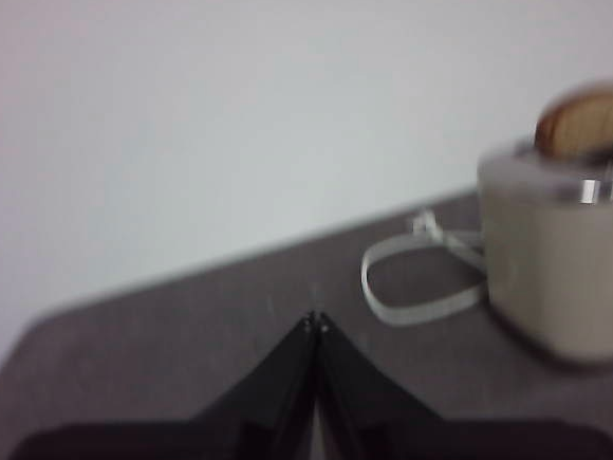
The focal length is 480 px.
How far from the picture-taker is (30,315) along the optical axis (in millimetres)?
800

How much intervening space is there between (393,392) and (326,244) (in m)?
0.71

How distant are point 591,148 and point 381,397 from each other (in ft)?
1.40

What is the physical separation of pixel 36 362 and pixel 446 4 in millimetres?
804

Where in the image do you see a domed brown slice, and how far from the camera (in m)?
[587,121], 0.430 m

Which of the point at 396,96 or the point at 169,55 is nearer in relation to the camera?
the point at 169,55

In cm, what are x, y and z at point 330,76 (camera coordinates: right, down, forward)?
(3.8, -24.5, 76.6)

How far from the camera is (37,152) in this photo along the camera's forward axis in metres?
0.72

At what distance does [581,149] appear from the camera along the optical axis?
16.78 inches

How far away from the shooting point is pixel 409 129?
0.83 metres

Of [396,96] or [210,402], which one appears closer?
[210,402]

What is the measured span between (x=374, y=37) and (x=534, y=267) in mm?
499

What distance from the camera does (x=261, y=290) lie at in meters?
0.70

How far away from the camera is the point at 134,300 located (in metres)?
0.77

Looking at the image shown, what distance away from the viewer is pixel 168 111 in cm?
73.5

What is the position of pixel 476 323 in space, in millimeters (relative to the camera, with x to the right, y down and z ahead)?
(184, 101, 517)

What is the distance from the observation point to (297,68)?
0.75 meters

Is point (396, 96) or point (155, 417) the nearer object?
point (155, 417)
